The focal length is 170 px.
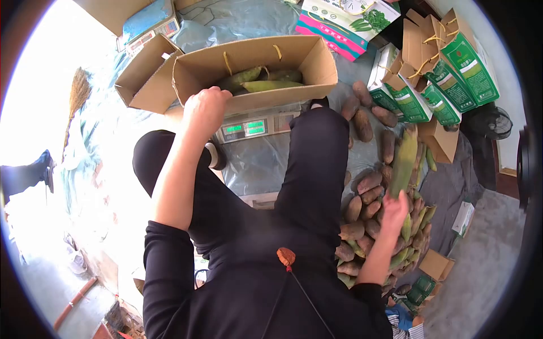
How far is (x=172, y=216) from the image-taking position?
24.5 cm

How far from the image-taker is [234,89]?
527 millimetres

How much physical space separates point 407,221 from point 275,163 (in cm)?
71.6

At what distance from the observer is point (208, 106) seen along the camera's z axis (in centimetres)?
25.3

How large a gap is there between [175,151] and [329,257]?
40.7cm

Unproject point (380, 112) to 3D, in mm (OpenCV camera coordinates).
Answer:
(546, -268, 669)

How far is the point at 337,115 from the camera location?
0.282m

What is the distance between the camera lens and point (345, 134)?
0.299 meters

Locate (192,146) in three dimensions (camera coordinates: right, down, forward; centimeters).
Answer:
(-11.2, -3.3, 24.5)

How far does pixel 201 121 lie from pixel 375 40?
110.3cm

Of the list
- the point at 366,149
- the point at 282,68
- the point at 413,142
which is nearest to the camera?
the point at 413,142

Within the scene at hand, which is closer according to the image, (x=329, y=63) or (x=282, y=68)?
(x=329, y=63)

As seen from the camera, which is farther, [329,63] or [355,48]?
[355,48]

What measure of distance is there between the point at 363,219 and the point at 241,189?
61.8 cm

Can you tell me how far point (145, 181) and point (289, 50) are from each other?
19.68 inches

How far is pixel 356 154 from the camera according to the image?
2.476ft

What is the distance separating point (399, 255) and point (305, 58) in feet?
3.167

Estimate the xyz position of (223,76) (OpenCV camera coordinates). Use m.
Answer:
(-0.138, -0.294, 0.486)

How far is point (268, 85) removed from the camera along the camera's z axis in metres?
0.439

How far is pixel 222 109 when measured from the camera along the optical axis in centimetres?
26.7

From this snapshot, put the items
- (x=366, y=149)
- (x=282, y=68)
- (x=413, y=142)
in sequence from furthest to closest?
(x=366, y=149) → (x=282, y=68) → (x=413, y=142)

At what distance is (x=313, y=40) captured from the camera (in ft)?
1.129

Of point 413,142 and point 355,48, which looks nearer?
point 413,142
